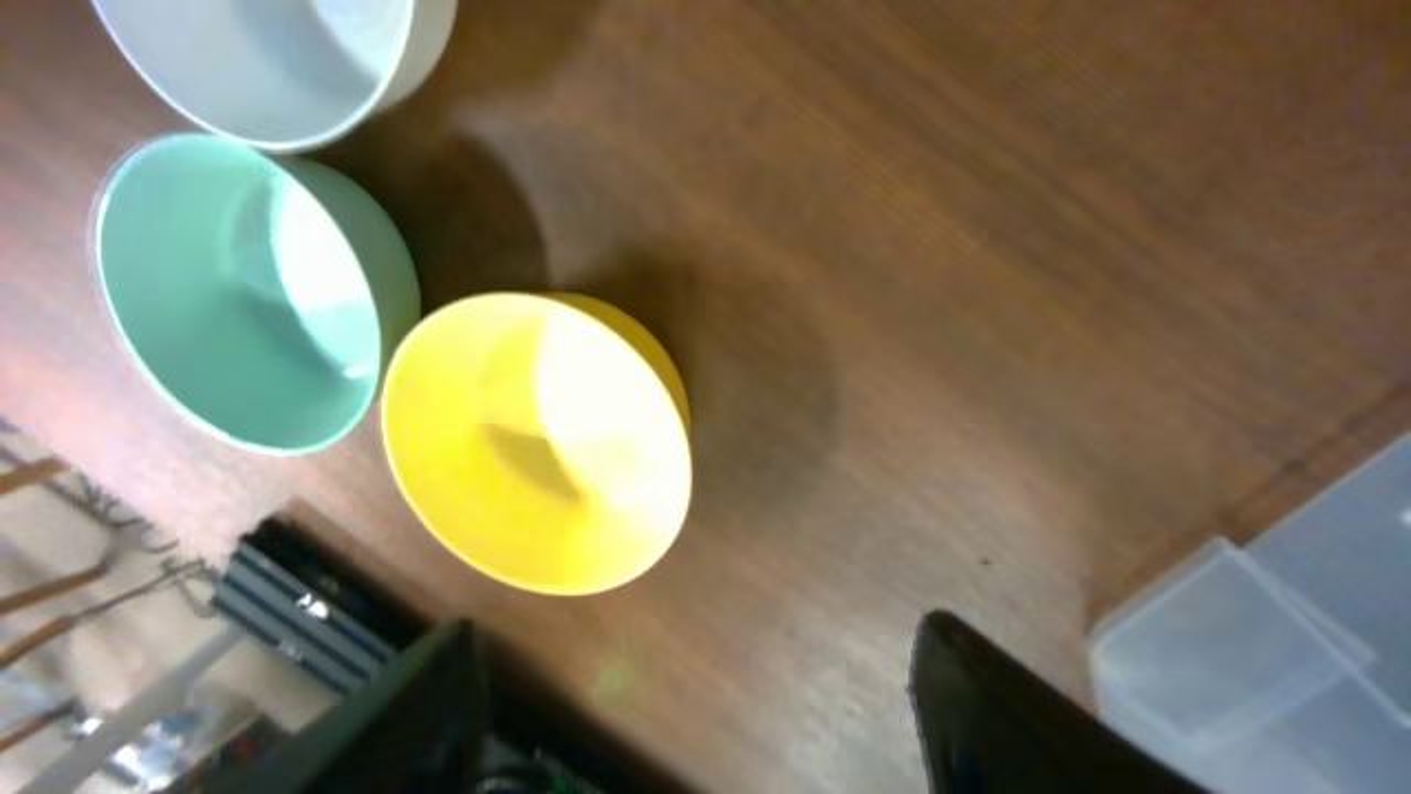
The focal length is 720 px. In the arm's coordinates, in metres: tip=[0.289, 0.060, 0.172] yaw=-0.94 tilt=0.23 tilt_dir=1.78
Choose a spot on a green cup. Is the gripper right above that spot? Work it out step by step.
Green cup: pixel (256, 274)
Spot straight below the gripper: (810, 317)
Error right in the picture ≈ -0.236 m
Error up in the picture ≈ 0.004 m
Picture right, in the arm's axes = (cos(yaw), sin(yaw)) = (cos(-0.94), sin(-0.94)) = (0.590, -0.808)
Picture up, in the arm's axes = (-sin(yaw), cos(yaw)) = (0.808, 0.590)
Move = error right * picture right + error up * picture up = -0.236 * (0.590, -0.808) + 0.004 * (0.808, 0.590) = (-0.136, 0.193) m
New position = tip + move = (0.289, 0.060) + (-0.136, 0.193) = (0.153, 0.253) m
Distance to move = sqrt((-0.136)^2 + 0.193^2) = 0.236 m
Lined up (within 0.02 m)? 0.236 >= 0.02, so no
